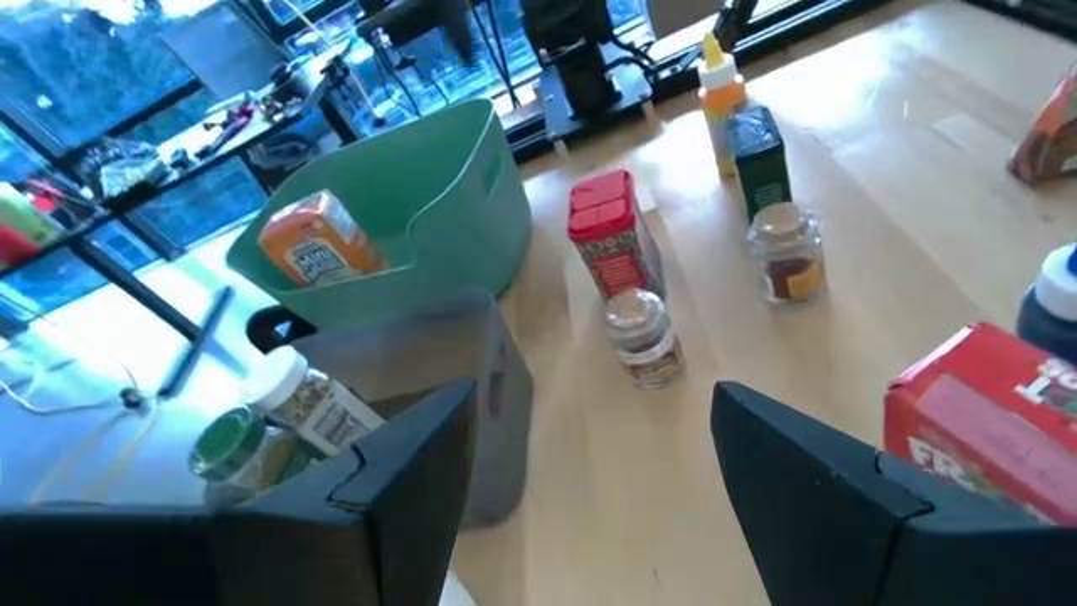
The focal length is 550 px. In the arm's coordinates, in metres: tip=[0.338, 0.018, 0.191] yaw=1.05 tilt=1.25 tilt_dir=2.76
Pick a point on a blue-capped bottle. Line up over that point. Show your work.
Blue-capped bottle: pixel (1049, 303)
Going straight down, the gripper lands: below the picture
Error right in the picture: about 0.146 m
Error up in the picture: about 0.083 m
Picture right, in the arm's axes = (cos(yaw), sin(yaw)) = (cos(1.05), sin(1.05)) = (0.498, 0.867)
Picture up, in the arm's axes = (-sin(yaw), cos(yaw)) = (-0.867, 0.498)
Move = error right * picture right + error up * picture up = 0.146 * (0.498, 0.867) + 0.083 * (-0.867, 0.498) = (0.001, 0.168) m
New position = tip + move = (0.338, 0.018) + (0.001, 0.168) = (0.339, 0.186) m
Distance to move = sqrt(0.001^2 + 0.168^2) = 0.168 m
Lined up before moving (within 0.02 m)? 0.168 >= 0.02, so no
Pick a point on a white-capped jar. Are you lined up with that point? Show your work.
White-capped jar: pixel (290, 389)
Going straight down, the gripper lands: below the picture
Error right in the picture: about -0.226 m
Error up in the picture: about 0.161 m
Picture right, in the arm's axes = (cos(yaw), sin(yaw)) = (cos(1.05), sin(1.05)) = (0.498, 0.867)
Picture up, in the arm's axes = (-sin(yaw), cos(yaw)) = (-0.867, 0.498)
Move = error right * picture right + error up * picture up = -0.226 * (0.498, 0.867) + 0.161 * (-0.867, 0.498) = (-0.252, -0.116) m
New position = tip + move = (0.338, 0.018) + (-0.252, -0.116) = (0.086, -0.098) m
Distance to move = sqrt((-0.252)^2 + (-0.116)^2) = 0.277 m
Lined up (within 0.02 m)? 0.277 >= 0.02, so no
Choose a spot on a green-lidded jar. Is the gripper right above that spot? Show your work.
Green-lidded jar: pixel (248, 455)
Going straight down, the gripper lands: below the picture
Error right in the picture: about -0.244 m
Error up in the picture: about 0.120 m
Picture right, in the arm's axes = (cos(yaw), sin(yaw)) = (cos(1.05), sin(1.05)) = (0.498, 0.867)
Picture up, in the arm's axes = (-sin(yaw), cos(yaw)) = (-0.867, 0.498)
Move = error right * picture right + error up * picture up = -0.244 * (0.498, 0.867) + 0.120 * (-0.867, 0.498) = (-0.226, -0.152) m
New position = tip + move = (0.338, 0.018) + (-0.226, -0.152) = (0.112, -0.134) m
Distance to move = sqrt((-0.226)^2 + (-0.152)^2) = 0.272 m
Lined up (within 0.02 m)? 0.272 >= 0.02, so no
